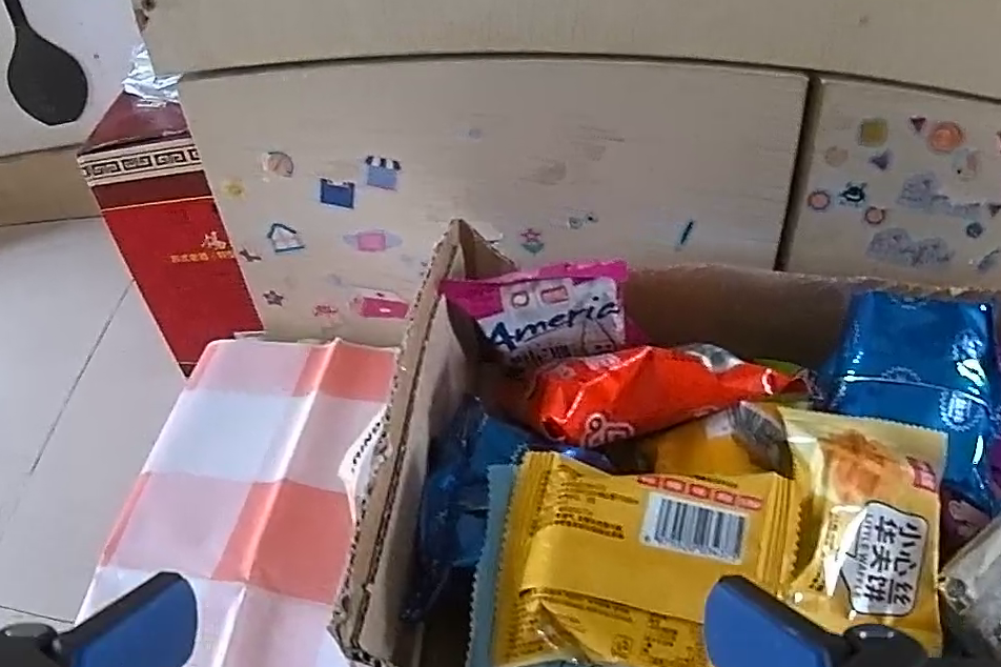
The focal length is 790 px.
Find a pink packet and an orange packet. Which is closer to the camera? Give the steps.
Pink packet: at (546, 317), depth ≈ 30.3 cm
Orange packet: at (630, 390), depth ≈ 27.2 cm
Compare the depths: 27.2 < 30.3
Closer: orange packet
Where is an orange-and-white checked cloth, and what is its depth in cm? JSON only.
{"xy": [241, 448], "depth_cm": 36.3}
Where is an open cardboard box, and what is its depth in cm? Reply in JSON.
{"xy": [393, 448], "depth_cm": 24.1}
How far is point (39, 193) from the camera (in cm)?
99.2
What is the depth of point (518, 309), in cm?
29.9
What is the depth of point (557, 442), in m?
0.266
